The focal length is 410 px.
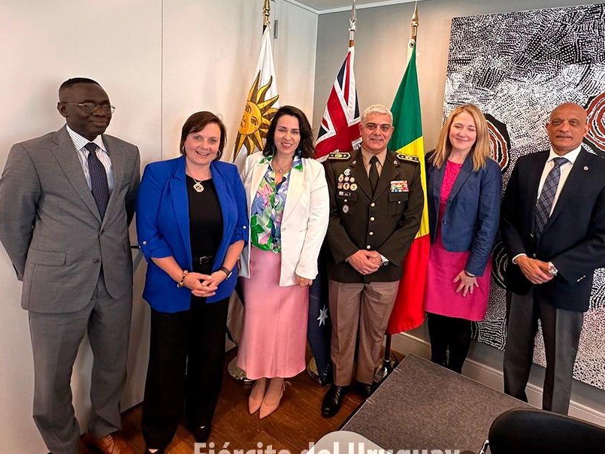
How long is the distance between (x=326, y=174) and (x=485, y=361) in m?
1.67

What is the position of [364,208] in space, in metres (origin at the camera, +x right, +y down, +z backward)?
(0.36, -0.11, -2.32)

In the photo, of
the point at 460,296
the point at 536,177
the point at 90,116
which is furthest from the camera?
the point at 460,296

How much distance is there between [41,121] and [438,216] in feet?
6.92

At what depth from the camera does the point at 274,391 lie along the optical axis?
253cm

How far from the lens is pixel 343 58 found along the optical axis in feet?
10.3

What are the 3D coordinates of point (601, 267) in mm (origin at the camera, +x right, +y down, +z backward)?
(1633, 217, -2133)

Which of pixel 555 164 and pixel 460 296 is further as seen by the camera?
pixel 460 296

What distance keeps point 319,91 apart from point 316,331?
1.91 metres

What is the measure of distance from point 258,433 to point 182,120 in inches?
72.5

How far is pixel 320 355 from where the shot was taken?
2.71 m

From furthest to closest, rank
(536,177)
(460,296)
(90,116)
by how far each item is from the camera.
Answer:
(460,296) > (536,177) > (90,116)

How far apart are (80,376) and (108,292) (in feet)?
1.98

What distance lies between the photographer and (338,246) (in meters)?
2.32

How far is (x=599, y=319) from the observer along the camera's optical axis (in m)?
2.18

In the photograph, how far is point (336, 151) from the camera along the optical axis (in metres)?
2.72

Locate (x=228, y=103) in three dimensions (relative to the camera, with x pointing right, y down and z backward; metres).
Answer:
(-0.48, -0.82, -2.69)

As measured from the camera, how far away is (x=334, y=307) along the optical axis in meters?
2.45

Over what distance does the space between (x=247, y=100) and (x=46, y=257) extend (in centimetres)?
149

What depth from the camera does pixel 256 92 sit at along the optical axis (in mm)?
2650

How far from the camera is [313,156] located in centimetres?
232

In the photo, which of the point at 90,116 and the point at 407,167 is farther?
the point at 407,167

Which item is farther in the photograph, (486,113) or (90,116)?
(486,113)
